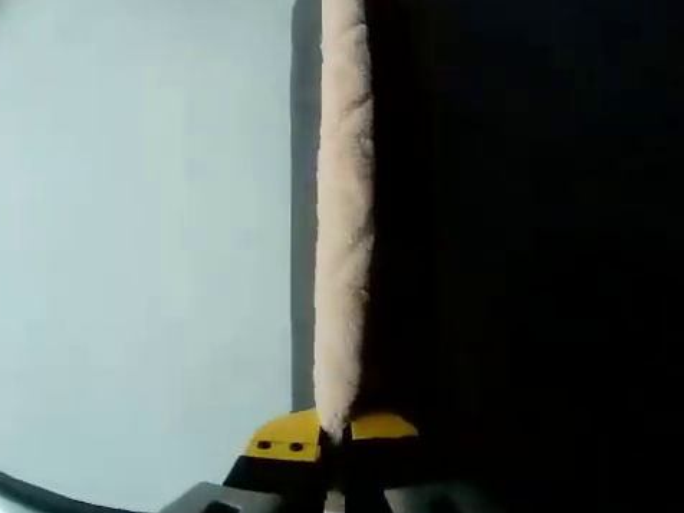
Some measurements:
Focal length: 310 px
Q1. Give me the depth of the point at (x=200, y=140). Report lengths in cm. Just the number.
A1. 49.6

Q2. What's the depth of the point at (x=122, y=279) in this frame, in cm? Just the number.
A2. 42.3

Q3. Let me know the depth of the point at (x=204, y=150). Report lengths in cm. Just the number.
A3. 49.7

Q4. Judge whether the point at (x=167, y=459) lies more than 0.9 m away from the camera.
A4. No.

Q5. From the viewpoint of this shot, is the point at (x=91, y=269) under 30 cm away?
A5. No.

